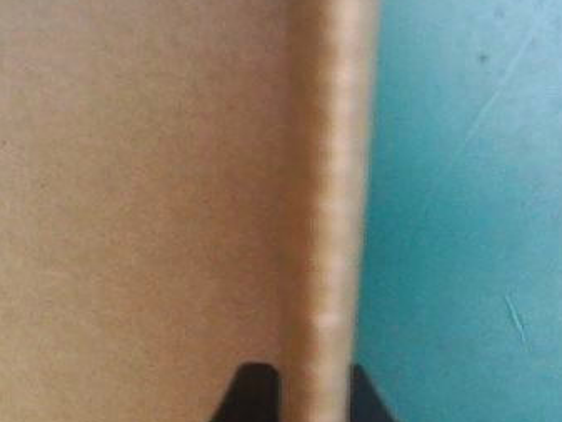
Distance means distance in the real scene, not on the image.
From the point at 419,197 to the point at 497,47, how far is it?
0.115 ft

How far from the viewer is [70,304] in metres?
0.19

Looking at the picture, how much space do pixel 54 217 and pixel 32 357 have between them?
0.03 metres

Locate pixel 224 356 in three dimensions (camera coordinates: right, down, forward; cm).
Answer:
(-1.3, 3.2, 18.4)

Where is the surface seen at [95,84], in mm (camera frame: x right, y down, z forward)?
(-39, -27, 174)

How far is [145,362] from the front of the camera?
186 millimetres

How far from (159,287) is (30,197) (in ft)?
0.11

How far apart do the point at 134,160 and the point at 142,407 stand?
57 mm

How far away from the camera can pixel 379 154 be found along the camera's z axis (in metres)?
0.18

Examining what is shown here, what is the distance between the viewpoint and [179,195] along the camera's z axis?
0.581 feet

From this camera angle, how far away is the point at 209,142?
0.17m

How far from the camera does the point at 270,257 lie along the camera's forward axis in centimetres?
17.8

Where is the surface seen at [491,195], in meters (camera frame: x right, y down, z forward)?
(0.045, -0.003, 0.175)

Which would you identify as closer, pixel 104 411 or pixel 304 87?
pixel 304 87

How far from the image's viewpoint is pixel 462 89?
17.1cm

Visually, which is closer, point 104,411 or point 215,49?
point 215,49

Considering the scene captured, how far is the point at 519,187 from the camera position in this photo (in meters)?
0.17

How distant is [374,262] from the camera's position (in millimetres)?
181

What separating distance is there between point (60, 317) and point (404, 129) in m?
0.09
